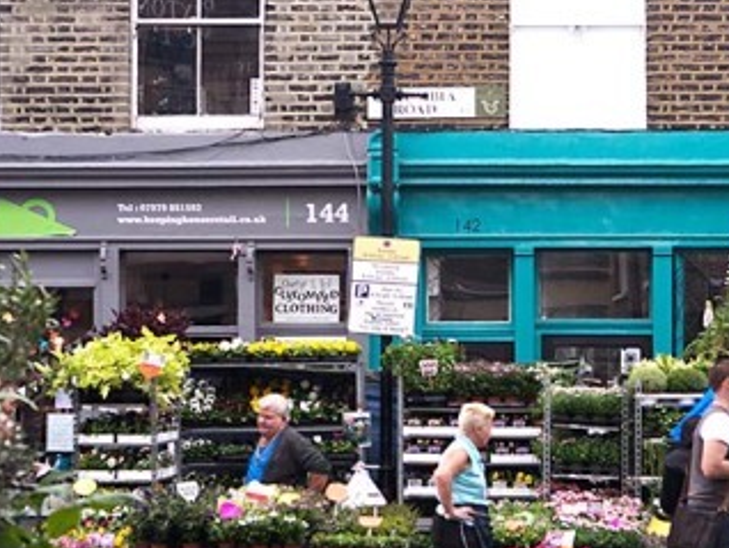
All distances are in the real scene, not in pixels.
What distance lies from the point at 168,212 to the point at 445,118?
278cm

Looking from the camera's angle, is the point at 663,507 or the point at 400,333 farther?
the point at 400,333

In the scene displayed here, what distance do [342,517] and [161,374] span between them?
8.08ft

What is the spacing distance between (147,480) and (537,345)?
460 centimetres

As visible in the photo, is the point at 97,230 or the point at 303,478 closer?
the point at 303,478

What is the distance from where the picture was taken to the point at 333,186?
20177mm

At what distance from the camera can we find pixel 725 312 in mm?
17930

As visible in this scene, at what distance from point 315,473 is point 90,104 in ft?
17.9

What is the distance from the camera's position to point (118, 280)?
67.3 feet

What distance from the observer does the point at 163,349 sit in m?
17.6

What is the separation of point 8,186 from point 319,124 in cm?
302

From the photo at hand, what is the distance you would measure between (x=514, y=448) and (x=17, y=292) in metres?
10.3

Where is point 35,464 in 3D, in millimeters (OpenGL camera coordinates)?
(-1213, -704, -7949)

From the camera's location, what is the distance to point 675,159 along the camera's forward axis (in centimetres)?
1999

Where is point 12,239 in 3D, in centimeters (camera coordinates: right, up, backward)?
(-335, 32, -2060)

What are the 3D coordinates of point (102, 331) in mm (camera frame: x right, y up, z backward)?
(-2298, -506, -18872)

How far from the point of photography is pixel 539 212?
66.3 ft

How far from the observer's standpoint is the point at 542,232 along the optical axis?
66.2 ft

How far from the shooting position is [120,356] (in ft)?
57.7

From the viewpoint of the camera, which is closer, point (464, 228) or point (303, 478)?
point (303, 478)

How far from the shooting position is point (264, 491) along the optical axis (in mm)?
15899
